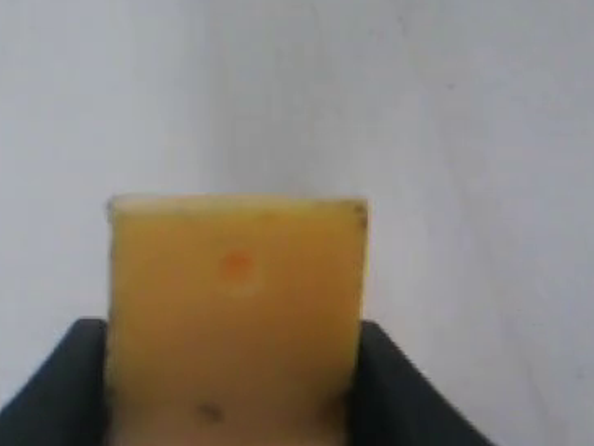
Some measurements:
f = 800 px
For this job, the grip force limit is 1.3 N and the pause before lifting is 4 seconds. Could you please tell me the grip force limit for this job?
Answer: The grip force limit is 1.3 N.
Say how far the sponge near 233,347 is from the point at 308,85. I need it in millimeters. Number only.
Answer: 95
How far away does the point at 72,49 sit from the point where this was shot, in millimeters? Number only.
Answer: 218
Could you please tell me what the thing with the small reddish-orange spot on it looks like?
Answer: It is a yellow-orange, block-like object with a flat face, possibly a sponge or foam block.
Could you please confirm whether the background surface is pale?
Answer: Yes, it is pale.
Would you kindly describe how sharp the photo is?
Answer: The photo is blurry, with soft edges and little fine detail.
